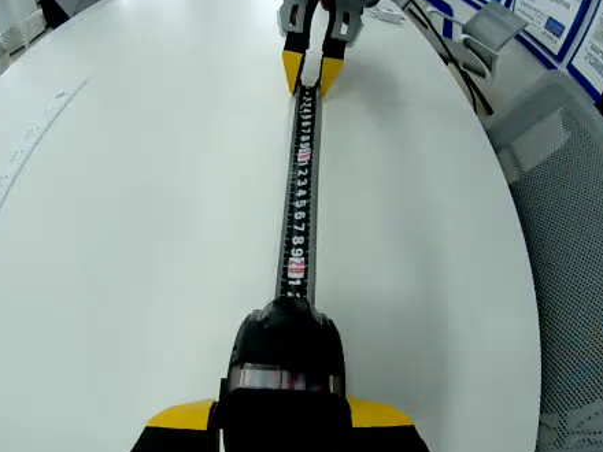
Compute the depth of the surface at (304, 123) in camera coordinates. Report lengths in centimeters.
26.7 cm

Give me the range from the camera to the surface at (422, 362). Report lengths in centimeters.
17.6 cm

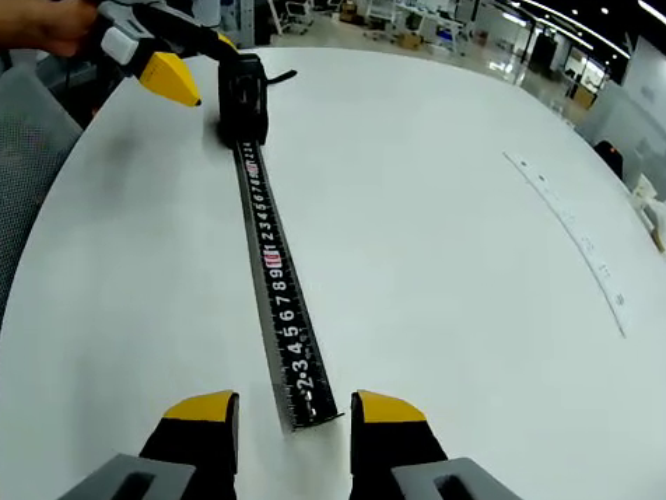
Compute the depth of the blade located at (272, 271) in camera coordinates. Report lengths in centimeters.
18.2 cm

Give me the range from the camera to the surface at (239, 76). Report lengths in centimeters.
22.6 cm

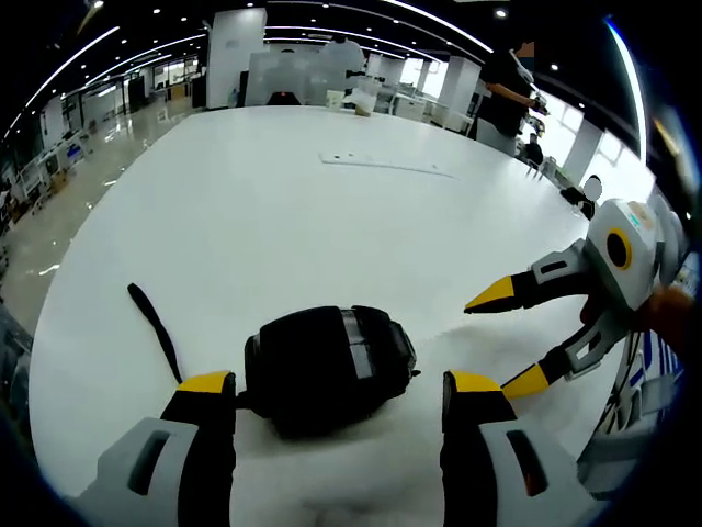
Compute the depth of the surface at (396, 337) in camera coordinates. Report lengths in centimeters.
10.3 cm

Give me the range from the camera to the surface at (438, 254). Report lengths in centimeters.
27.5 cm

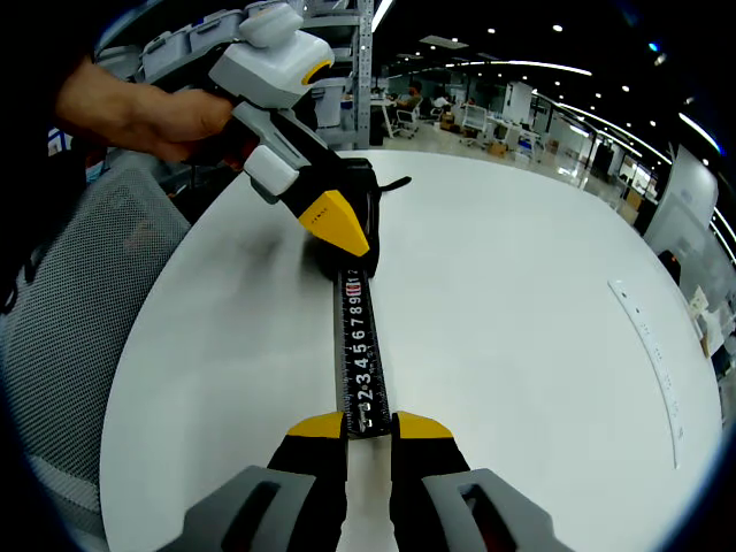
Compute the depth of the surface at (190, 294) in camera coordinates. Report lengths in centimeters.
18.8 cm

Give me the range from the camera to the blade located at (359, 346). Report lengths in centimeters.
13.9 cm

